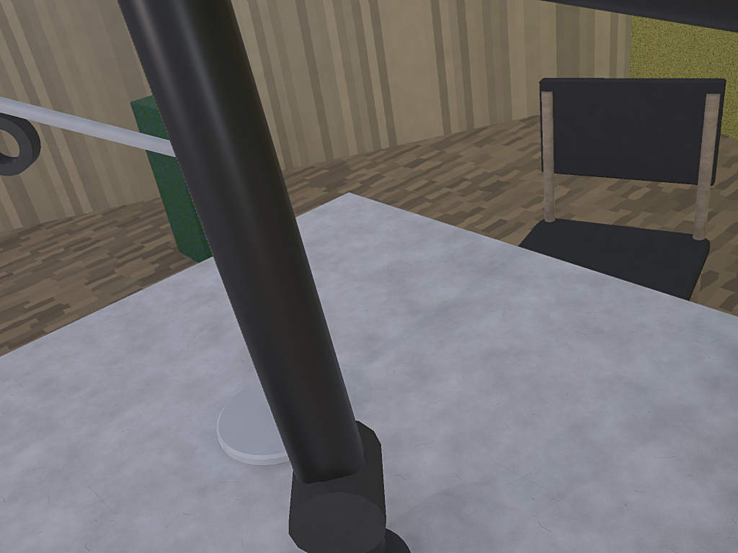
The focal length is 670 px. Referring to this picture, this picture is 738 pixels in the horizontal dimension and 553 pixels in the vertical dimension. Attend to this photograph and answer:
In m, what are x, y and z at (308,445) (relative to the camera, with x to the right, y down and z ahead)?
(-0.039, 0.109, 0.435)

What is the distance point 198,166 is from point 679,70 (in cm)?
387.3

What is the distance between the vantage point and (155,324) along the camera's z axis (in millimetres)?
979

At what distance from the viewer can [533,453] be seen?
65.5cm

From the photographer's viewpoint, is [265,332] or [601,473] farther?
[601,473]

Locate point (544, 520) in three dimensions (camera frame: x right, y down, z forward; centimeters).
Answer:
(15.3, 21.3, 58.6)

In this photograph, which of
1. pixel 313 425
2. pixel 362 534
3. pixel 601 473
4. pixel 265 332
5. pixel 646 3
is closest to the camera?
pixel 646 3

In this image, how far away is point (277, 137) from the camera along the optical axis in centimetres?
383.8

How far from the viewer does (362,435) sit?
49.7cm

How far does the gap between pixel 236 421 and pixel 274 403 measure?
0.338 metres

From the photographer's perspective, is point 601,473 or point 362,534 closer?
point 362,534

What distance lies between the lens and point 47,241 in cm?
353.1

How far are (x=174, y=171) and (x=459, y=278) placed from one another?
6.799 ft

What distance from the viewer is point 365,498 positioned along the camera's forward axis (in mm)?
446

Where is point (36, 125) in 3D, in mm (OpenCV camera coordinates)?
(-1749, -794, 3543)

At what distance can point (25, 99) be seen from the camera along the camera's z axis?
3.475 m

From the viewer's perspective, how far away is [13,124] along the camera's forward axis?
0.577m

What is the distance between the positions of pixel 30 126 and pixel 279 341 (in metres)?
0.359

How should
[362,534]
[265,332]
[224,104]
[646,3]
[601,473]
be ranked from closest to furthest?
[646,3], [224,104], [265,332], [362,534], [601,473]

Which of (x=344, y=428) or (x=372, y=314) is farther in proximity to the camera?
(x=372, y=314)

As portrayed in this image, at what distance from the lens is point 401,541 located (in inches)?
21.68

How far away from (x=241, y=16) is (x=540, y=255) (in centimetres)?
299.3

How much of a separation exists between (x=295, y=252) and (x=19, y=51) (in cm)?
361.4
